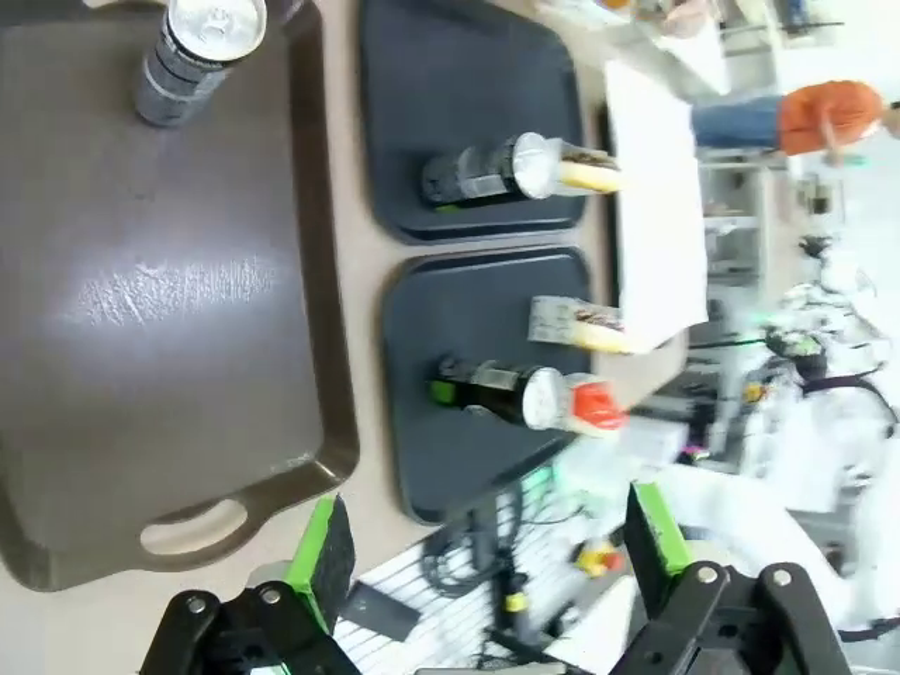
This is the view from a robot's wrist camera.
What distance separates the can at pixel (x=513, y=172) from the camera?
36.1 cm
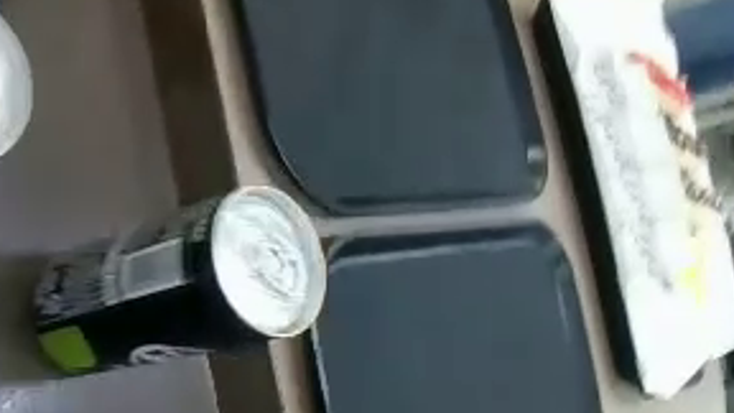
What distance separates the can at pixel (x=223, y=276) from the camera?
28.8 cm
